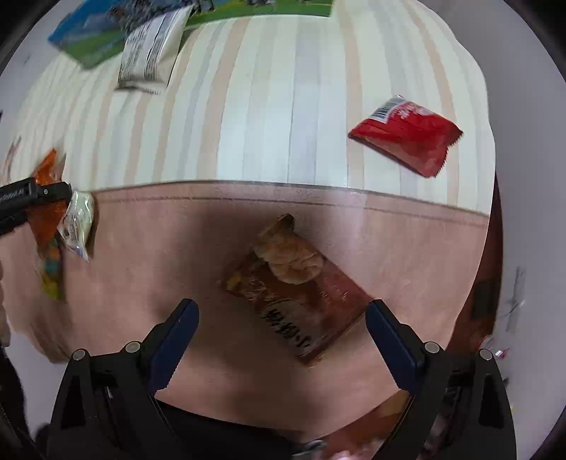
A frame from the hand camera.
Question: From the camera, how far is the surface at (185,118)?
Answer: Close to 117 mm.

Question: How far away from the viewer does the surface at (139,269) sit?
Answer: Somewhere near 131 mm.

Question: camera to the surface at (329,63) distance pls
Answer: Its depth is about 105 mm.

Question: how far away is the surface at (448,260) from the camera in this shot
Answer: It's roughly 113 mm from the lens.

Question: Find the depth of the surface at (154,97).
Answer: 118 mm from the camera.

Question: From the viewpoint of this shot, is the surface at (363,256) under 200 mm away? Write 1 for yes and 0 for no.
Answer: 1

